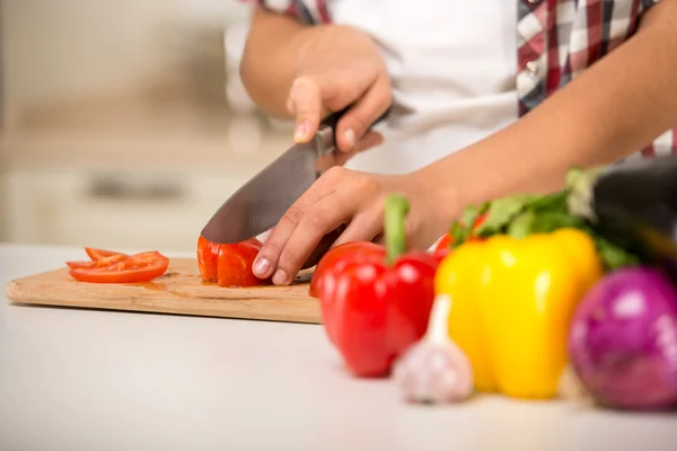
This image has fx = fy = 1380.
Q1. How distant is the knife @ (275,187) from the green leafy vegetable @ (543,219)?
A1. approximately 38.8 cm

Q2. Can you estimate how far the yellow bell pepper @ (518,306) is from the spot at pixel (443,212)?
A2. approximately 36.8 cm

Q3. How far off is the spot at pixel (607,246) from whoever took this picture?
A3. approximately 75.1 cm

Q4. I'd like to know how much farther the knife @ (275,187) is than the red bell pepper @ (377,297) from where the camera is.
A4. approximately 34.0 cm

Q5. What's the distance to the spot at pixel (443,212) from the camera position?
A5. approximately 110.3 cm

